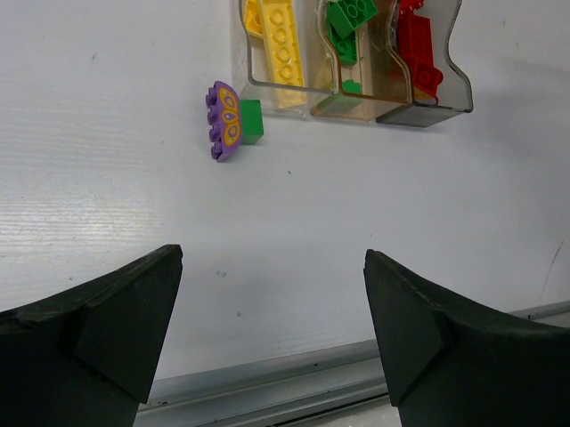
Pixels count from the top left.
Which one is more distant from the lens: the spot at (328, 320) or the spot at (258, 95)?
the spot at (328, 320)
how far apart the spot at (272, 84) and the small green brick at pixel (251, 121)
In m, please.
approx. 0.038 metres
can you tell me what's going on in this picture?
two dark gripper fingers reach over a pale tabletop with a few toy bricks on it and a clear divided bin of colorful bricks at the top.
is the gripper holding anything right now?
no, it's empty
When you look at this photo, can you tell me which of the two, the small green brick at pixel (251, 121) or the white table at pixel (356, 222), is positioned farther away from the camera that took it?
the white table
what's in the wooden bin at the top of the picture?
the bin is clear plastic, and it holds toy bricks
